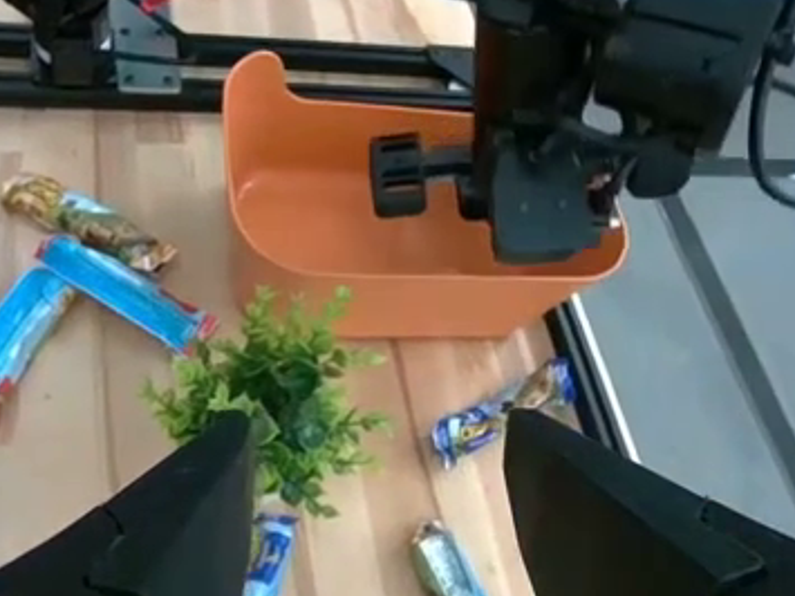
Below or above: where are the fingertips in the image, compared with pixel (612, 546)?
Above
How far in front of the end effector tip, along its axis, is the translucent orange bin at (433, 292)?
Roughly 35.0 cm
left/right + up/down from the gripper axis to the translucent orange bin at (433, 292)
Right: 5.6 cm; down: 9.1 cm
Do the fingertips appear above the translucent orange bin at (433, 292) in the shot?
No
